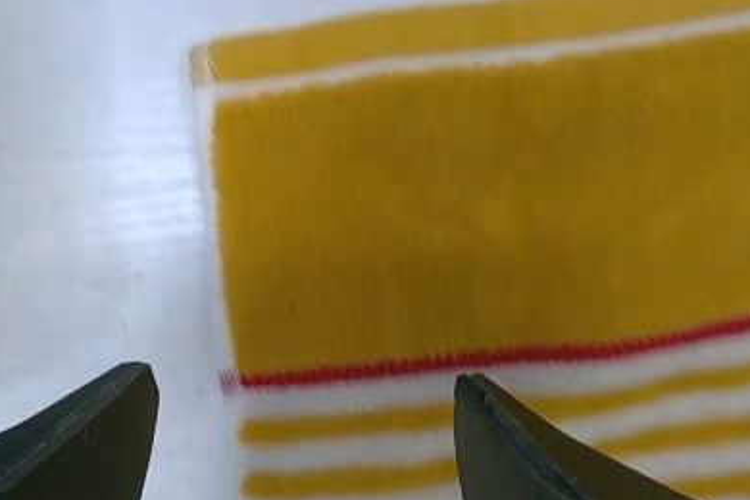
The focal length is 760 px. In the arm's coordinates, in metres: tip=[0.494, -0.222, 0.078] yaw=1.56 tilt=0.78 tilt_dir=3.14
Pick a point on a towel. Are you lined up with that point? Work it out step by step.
Towel: at (649, 200)
Spot straight below the gripper: (313, 340)
Error right in the picture ≈ 0.091 m
Error up in the picture ≈ 0.039 m
Picture right, in the arm's axes = (cos(yaw), sin(yaw)) = (cos(1.56), sin(1.56)) = (0.011, 1.000)
Picture up, in the arm's axes = (-sin(yaw), cos(yaw)) = (-1.000, 0.011)
Move = error right * picture right + error up * picture up = 0.091 * (0.011, 1.000) + 0.039 * (-1.000, 0.011) = (-0.038, 0.091) m
Target = tip + move = (0.494, -0.222) + (-0.038, 0.091) = (0.456, -0.131) m
Distance to move = sqrt((-0.038)^2 + 0.091^2) = 0.099 m
Lined up (within 0.02 m)? 0.099 >= 0.02, so no
